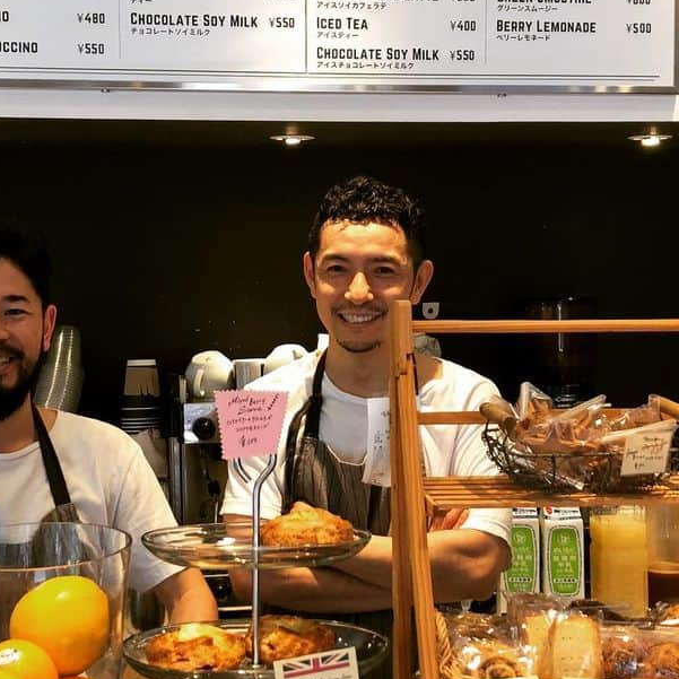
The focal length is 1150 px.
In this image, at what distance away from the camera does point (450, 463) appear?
219 cm

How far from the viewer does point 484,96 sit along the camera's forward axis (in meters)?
2.77

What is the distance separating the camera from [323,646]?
1.46 meters

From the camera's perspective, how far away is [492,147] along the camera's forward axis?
3.41 m

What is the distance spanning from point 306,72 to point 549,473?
1.56 meters

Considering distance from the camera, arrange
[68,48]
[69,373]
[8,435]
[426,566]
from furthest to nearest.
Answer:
[69,373]
[68,48]
[8,435]
[426,566]

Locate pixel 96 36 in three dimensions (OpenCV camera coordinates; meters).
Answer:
(-0.56, -0.70, 2.62)

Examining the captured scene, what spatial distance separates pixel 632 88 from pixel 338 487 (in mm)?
1272

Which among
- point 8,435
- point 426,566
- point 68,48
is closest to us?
point 426,566

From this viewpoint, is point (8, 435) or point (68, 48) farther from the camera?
point (68, 48)

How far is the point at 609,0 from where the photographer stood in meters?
2.79

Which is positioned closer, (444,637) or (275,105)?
(444,637)

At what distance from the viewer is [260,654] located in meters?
1.42

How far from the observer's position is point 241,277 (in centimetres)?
337

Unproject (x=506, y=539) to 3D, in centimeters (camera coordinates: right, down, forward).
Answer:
(30, 36, 208)

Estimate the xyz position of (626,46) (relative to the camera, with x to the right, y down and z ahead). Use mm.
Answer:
(691, -705, 2797)

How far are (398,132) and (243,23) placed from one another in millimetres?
497

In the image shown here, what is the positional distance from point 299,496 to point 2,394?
2.03 ft

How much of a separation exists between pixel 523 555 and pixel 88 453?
1342mm

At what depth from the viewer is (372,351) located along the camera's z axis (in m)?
2.17

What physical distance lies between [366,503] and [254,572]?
0.83 metres

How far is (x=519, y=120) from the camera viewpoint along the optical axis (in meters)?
2.79

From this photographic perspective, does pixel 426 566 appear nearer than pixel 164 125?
Yes
